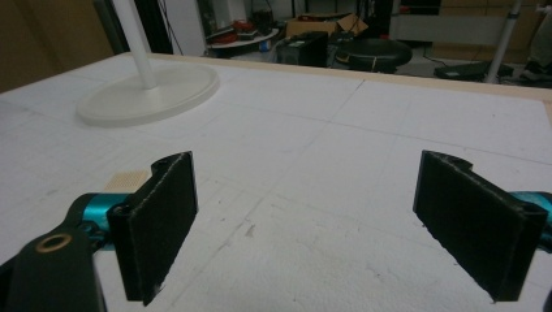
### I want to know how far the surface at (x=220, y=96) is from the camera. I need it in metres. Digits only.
0.402

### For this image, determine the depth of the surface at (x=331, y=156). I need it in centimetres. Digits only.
25.7

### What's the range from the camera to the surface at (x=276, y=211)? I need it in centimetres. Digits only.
21.0

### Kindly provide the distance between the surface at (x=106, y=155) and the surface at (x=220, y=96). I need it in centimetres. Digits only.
16.6

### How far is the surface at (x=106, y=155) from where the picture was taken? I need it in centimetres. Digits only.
30.3

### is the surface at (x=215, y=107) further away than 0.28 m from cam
yes

